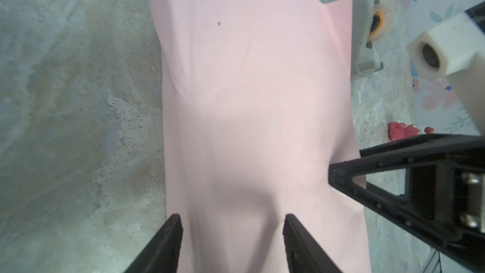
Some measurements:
| the grey tape dispenser at (364, 36) left-right offset from the jaws | Right: 19.7 cm. |
| in-hand camera vertical offset from the gripper axis to the grey tape dispenser at (364, 36) | Up: 6.9 cm. |
| end effector lateral offset to the tape roll at (379, 22) | Right: 21.7 cm. |
| vertical error from the gripper axis to the tape roll at (379, 22), wrist view | Up: 8.7 cm. |
